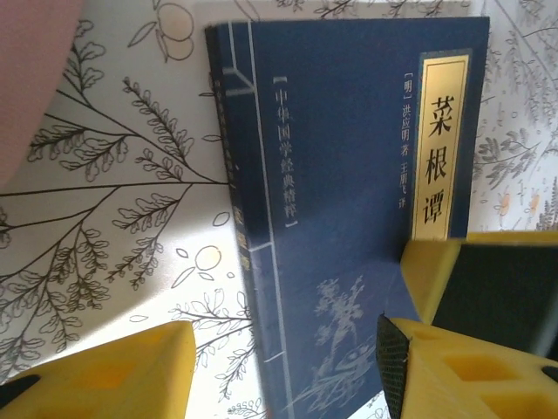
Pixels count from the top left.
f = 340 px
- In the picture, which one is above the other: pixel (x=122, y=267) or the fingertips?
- Pixel (x=122, y=267).
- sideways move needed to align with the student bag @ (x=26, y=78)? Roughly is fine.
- Left by 2 inches.
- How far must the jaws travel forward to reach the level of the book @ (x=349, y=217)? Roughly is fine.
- 2 inches.
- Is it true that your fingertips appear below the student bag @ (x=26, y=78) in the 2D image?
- Yes.
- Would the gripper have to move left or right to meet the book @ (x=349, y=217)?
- Right.
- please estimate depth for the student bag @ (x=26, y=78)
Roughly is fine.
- 3 inches.
